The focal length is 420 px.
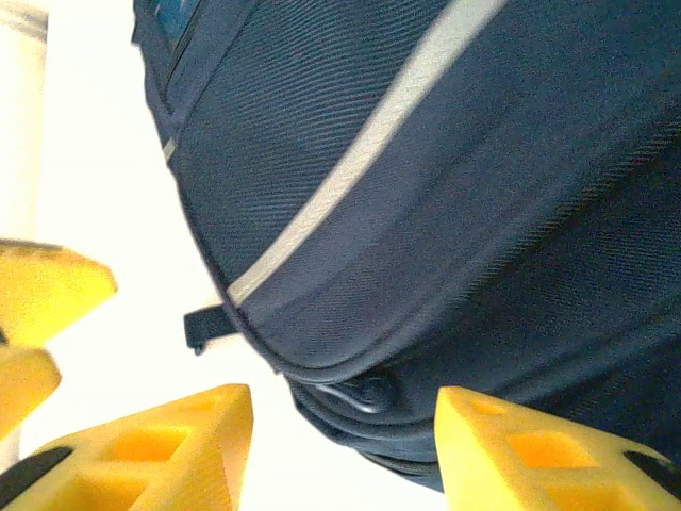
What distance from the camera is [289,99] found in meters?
0.149

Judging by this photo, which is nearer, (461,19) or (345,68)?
(461,19)

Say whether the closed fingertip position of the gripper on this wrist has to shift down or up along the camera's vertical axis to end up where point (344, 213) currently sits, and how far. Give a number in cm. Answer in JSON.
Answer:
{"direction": "up", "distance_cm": 4.7}

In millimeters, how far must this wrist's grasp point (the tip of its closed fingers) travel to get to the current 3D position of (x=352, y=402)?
51

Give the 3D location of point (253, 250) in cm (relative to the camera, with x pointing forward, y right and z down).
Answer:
(15.8, -3.2, -0.2)

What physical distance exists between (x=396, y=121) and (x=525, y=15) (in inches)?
1.53

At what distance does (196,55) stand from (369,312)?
0.156 m

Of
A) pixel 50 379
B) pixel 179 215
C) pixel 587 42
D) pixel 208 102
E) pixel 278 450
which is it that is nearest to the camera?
pixel 587 42

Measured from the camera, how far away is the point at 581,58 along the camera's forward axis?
9.2 centimetres

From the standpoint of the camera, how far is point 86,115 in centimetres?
52.8

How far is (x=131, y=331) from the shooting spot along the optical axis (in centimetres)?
41.6

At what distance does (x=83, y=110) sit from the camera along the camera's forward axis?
53.7 centimetres

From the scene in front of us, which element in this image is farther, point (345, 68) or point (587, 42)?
point (345, 68)

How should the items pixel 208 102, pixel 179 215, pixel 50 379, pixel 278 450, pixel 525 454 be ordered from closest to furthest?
pixel 525 454, pixel 50 379, pixel 208 102, pixel 278 450, pixel 179 215

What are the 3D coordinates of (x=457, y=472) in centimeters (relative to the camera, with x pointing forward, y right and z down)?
(7.9, 2.3, 4.1)

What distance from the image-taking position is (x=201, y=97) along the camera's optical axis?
192mm

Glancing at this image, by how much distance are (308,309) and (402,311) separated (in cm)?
3.8

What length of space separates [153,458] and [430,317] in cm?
7.7

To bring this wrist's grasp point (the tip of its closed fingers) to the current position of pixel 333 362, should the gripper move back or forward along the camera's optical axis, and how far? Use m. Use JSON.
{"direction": "forward", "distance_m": 0.046}

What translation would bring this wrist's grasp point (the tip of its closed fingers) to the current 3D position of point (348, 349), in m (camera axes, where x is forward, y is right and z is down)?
(0.042, 0.002, -0.003)

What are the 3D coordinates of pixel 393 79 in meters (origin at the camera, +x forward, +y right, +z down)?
(0.119, 0.016, -0.050)

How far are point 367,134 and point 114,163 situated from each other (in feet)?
1.433

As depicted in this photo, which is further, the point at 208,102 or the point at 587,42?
the point at 208,102

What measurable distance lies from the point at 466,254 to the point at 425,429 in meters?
0.059

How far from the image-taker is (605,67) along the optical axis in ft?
0.295

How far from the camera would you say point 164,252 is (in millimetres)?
387

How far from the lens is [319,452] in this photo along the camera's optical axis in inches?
10.18
